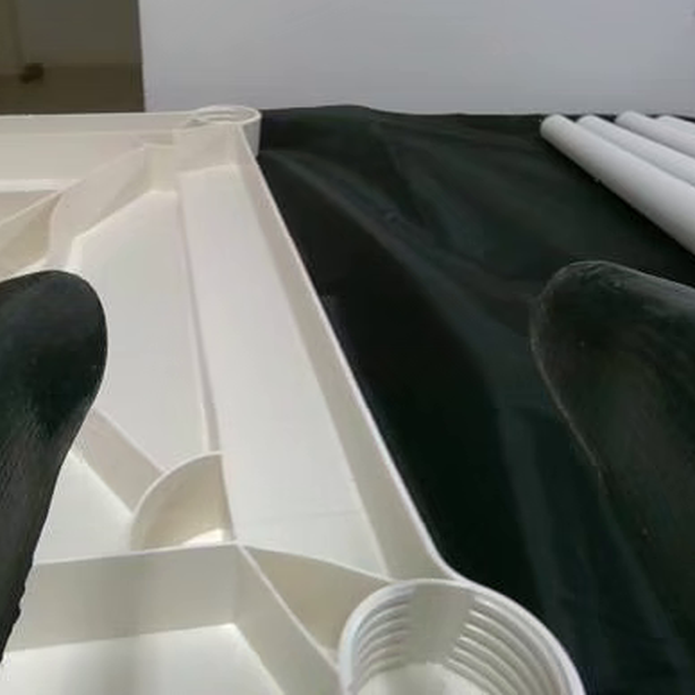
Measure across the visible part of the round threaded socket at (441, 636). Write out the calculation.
Physical span ≈ 5.3 cm
Endpoints: (341, 636), (552, 636)
Span in the image = 552 − 341 = 211 px
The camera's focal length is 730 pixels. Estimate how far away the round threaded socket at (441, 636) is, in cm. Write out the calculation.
Depth = focal length × physical span / span in the image = 730 × 5.3 / 211 = 18.3 cm
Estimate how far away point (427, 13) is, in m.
0.68
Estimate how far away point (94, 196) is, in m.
0.49
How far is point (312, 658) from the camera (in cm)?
17.3
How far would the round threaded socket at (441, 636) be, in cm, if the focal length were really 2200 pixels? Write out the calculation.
Depth = focal length × physical span / span in the image = 2200 × 5.3 / 211 = 55.3 cm
